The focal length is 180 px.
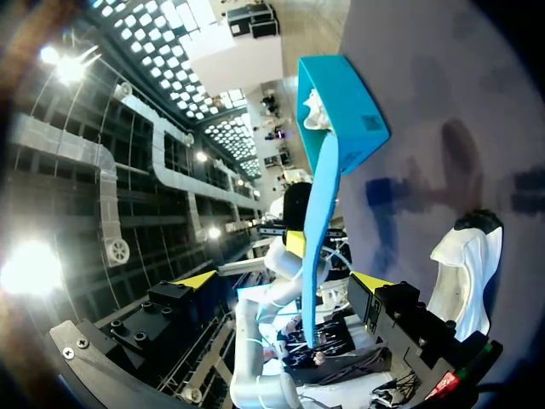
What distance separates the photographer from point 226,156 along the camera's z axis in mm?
7823

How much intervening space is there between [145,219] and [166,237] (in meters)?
1.030

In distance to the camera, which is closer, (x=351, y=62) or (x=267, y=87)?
(x=351, y=62)

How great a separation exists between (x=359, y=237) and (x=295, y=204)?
1.801 feet

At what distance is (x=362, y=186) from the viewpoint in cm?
59.0

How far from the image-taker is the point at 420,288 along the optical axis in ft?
1.059

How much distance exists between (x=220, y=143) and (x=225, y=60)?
424.7 centimetres

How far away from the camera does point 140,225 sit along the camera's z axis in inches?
152.64

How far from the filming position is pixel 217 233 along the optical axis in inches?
281.32

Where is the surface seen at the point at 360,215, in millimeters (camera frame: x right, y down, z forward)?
(302, 22, 669)

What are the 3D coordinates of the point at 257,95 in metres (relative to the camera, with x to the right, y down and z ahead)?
(-1.057, -4.450, 5.966)

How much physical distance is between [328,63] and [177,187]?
6491 mm

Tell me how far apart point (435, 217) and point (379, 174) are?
22.7 cm

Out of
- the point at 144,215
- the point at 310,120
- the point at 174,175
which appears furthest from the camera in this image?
the point at 174,175

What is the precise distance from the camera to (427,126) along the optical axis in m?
0.218

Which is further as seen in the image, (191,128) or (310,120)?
(191,128)

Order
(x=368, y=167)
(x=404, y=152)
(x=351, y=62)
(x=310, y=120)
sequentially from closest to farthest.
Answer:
(x=404, y=152) → (x=351, y=62) → (x=368, y=167) → (x=310, y=120)

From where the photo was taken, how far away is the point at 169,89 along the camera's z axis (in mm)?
4370

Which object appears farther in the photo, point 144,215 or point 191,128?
point 191,128

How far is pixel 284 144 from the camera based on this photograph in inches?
280.29

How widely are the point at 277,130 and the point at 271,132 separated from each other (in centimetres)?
26.9

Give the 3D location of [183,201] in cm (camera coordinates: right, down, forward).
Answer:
(-376.3, -29.8, 593.3)

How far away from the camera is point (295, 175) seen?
9.101 feet
